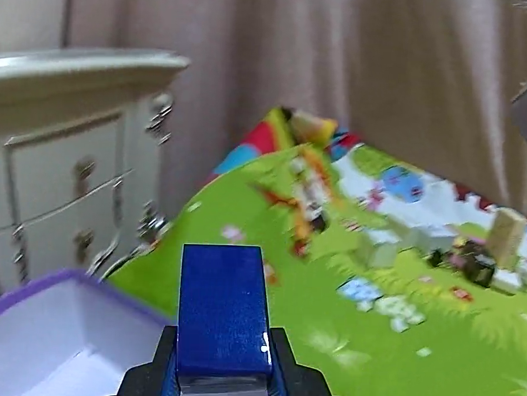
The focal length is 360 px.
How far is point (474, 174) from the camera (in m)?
0.63
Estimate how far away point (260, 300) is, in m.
0.12
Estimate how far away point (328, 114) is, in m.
0.75
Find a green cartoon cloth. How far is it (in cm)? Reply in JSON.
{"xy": [405, 338], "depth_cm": 31.7}
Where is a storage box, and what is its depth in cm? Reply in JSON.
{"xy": [52, 346], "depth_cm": 33.7}
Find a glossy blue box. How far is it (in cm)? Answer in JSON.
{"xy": [222, 346], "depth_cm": 10.6}
